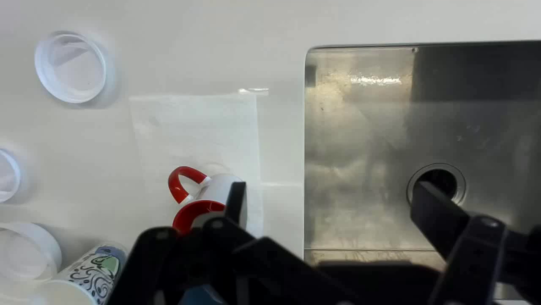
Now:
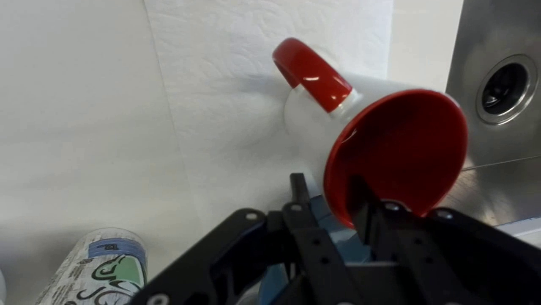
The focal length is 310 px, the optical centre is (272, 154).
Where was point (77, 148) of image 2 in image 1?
[102, 199]
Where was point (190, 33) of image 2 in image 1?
[155, 154]
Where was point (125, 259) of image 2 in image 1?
[111, 257]
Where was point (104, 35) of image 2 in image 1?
[119, 152]
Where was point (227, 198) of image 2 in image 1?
hidden
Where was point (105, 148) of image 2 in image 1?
[114, 200]
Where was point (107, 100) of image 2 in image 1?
[117, 179]
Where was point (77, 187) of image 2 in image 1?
[100, 217]
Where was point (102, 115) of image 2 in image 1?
[115, 185]
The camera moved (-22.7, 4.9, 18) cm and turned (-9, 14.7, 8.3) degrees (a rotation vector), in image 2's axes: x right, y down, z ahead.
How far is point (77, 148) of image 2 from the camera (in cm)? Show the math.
Same point in image 1: (102, 199)
Lens distortion: small
With the camera's turn undone = (102, 199) rotated by (9, -14.7, -8.3) degrees = (-9, 189)
Parallax in x = -9 - 77 = -86 px
Pixels from centre = -9 - 272 = -281 px
Depth = (focal length · move right - pixels from centre · move ahead) / parallax = (310 · (-22.7) - (-281) · 18) / (-86) = (-7037 - (-5058)) / (-86) = -1979 / (-86) = 23.0 cm
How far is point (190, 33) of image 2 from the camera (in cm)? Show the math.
Same point in image 1: (155, 154)
Lens distortion: small
With the camera's turn undone = (155, 154) rotated by (9, -14.7, -8.3) degrees = (48, 127)
Parallax in x = 48 - 190 = -142 px
Pixels from centre = 48 - 272 = -224 px
Depth = (focal length · move right - pixels from centre · move ahead) / parallax = (310 · (-22.7) - (-224) · 18) / (-142) = (-7037 - (-4032)) / (-142) = -3005 / (-142) = 21.2 cm
